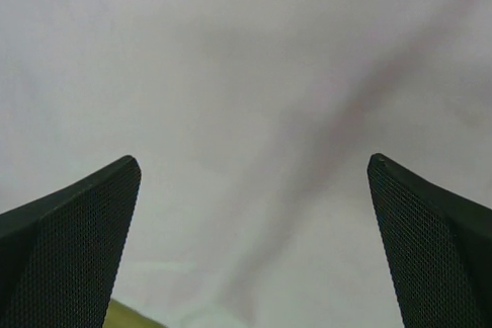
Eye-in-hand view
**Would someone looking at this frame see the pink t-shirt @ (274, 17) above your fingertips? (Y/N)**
Y.

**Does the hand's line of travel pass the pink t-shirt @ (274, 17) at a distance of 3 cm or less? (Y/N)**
Y.

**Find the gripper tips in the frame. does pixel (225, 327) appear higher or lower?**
Pixel (225, 327) is lower in the frame.

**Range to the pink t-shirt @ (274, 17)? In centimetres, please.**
Maybe 22.0 cm.

